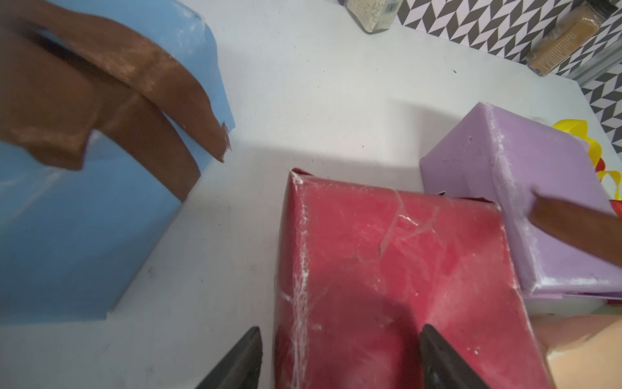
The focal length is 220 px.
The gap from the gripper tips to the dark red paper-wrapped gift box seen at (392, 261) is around 4 cm.
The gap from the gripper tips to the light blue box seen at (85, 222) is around 10 cm.
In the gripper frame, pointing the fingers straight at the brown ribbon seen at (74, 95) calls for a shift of 8 cm to the left and 9 cm up.
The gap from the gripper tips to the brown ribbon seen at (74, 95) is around 12 cm.
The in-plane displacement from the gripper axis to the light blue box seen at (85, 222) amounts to 9 cm to the left and 5 cm up.
